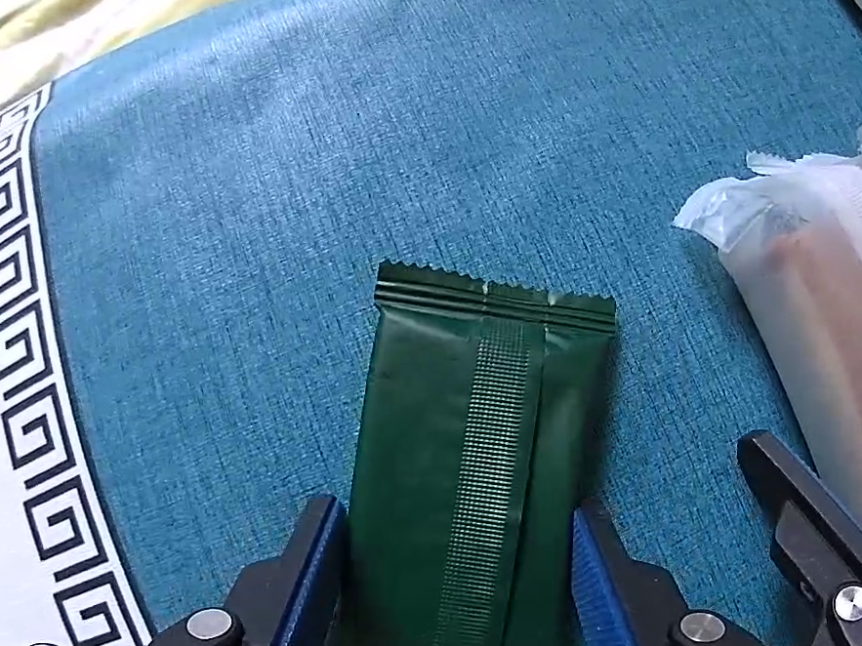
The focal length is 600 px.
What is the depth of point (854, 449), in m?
0.100
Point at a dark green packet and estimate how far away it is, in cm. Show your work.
Location: (484, 487)
Opposite edges: (351, 482), (574, 514)
Apparent size = sqrt((574 - 351)^2 + (514 - 482)^2) = 225 px
Physical size ≈ 4.3 cm
Distance from the camera = focal length * physical size / apparent size = 600 * 4.3 / 225 = 11.5 cm
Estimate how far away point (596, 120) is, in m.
0.137
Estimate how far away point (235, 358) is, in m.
0.124
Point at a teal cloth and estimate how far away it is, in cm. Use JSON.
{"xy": [460, 106], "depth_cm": 13.7}
